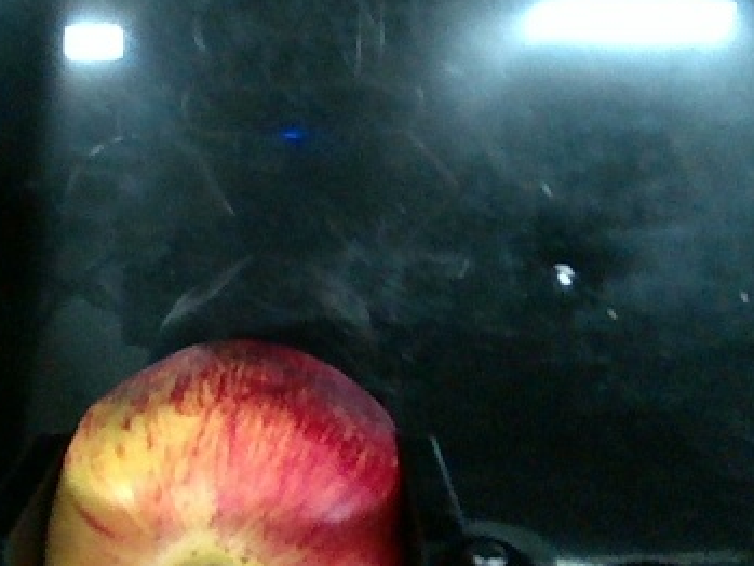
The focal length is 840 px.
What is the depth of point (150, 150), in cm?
19.3
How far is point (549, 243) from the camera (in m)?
0.191
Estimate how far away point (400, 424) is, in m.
0.197
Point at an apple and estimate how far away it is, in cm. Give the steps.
Position in the image: (223, 558)
Edges: (50, 520), (398, 520)
Apparent size = 398 - 50 = 348 px
Physical size ~ 5.6 cm
Distance from the camera = focal length * physical size / apparent size = 840 * 5.6 / 348 = 13.5 cm
